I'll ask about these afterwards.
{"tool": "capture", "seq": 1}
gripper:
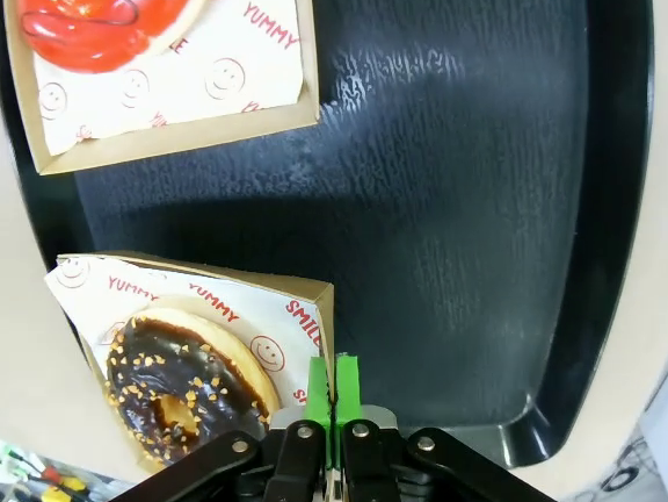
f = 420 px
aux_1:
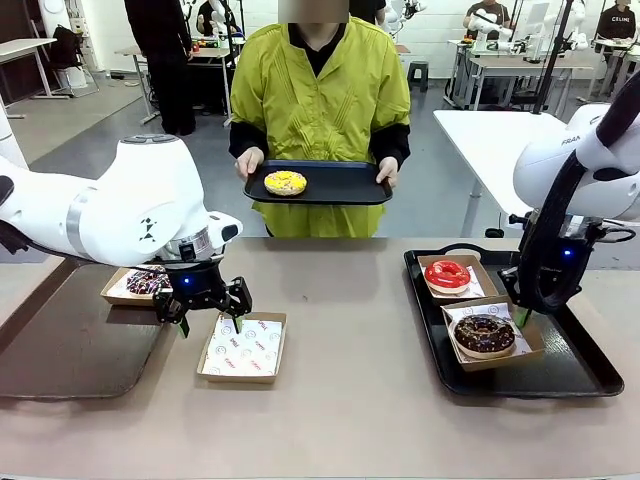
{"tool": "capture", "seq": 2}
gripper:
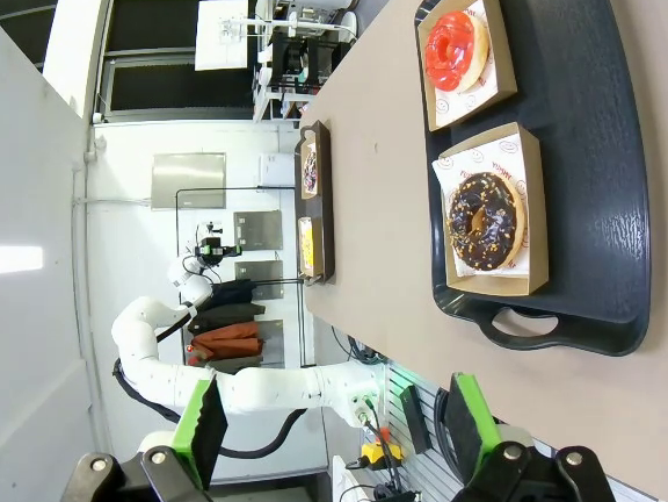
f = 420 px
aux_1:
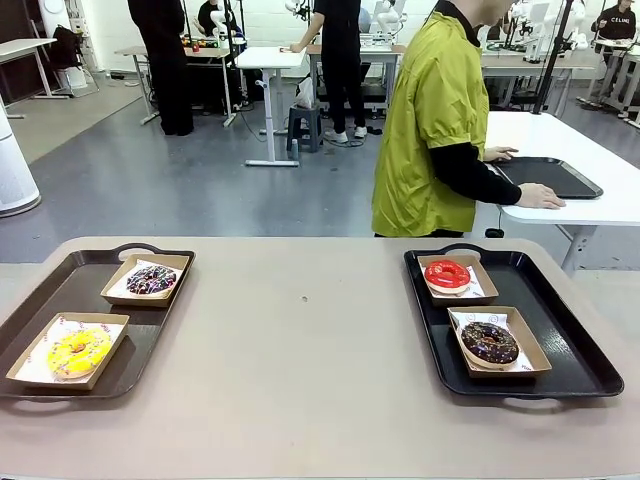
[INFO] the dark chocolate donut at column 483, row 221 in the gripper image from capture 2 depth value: 37.7 cm.
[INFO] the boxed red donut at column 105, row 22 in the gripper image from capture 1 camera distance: 12.2 cm.
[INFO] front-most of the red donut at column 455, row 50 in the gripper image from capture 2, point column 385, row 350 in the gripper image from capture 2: The red donut at column 455, row 50 in the gripper image from capture 2.
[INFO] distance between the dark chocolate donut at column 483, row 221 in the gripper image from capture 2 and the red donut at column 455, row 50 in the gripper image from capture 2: 18.1 cm.
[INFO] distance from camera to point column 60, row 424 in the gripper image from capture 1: 31.7 cm.
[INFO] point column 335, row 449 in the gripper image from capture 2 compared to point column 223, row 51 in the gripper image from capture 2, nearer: Point column 223, row 51 in the gripper image from capture 2.
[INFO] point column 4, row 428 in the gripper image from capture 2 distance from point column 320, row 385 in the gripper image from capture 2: 218.6 cm.
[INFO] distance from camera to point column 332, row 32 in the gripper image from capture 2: 307.8 cm.
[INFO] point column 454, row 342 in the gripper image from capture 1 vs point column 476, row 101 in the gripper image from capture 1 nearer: Point column 476, row 101 in the gripper image from capture 1.
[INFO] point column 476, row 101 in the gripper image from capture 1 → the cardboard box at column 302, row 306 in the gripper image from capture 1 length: 10.8 cm.
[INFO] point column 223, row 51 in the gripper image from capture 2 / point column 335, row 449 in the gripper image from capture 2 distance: 390.5 cm.
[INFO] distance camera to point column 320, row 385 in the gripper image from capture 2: 105.8 cm.
